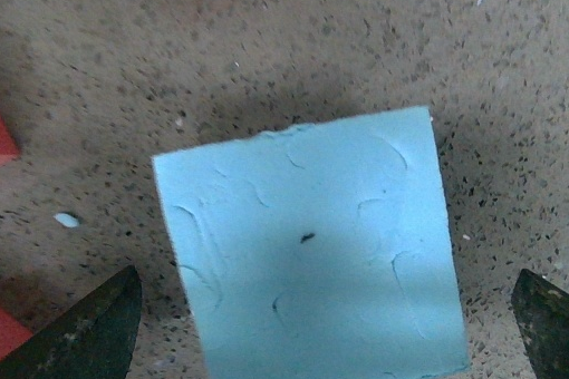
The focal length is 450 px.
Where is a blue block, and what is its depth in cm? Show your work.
Position in the image: (311, 258)
Edge pixels: (186, 292), (449, 237)
Apparent size = sqrt((449 - 186)^2 + (292 - 237)^2) = 269 px
True size: about 5.6 cm
Depth = focal length * true size / apparent size = 450 * 5.6 / 269 = 9.4 cm
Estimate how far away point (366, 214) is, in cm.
9.3
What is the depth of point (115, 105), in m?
0.14
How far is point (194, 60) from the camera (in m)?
0.15
